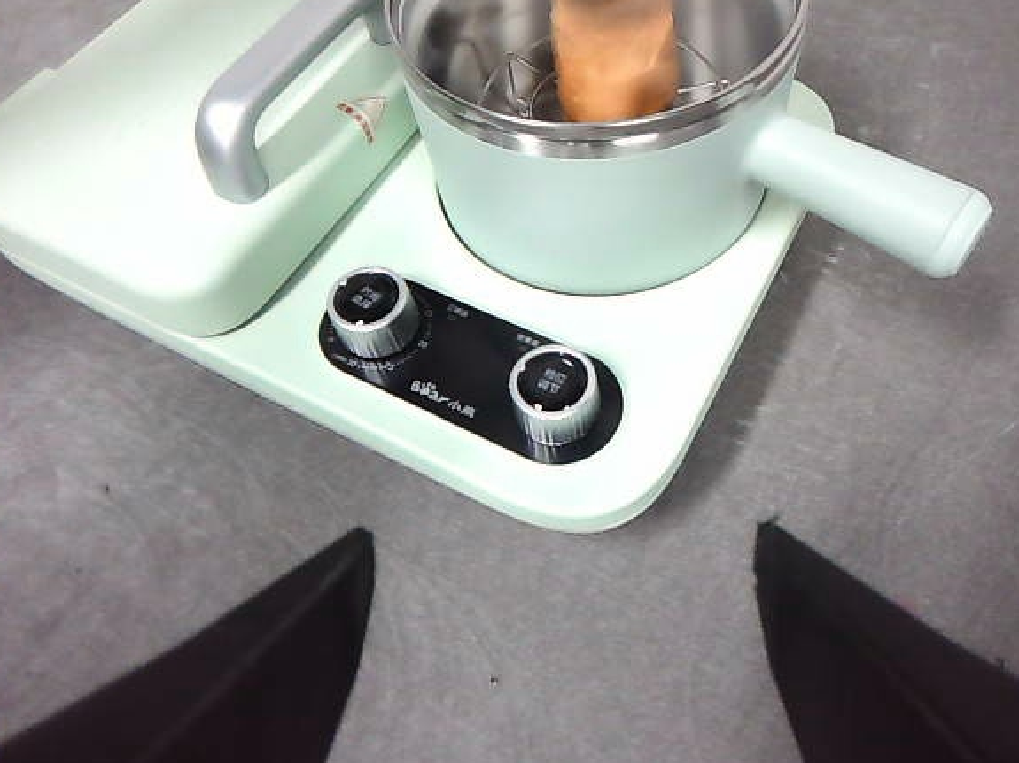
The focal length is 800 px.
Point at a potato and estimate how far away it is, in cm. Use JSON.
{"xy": [614, 46], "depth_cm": 29.7}
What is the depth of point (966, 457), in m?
0.348
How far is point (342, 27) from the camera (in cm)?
34.2
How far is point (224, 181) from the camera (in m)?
0.326
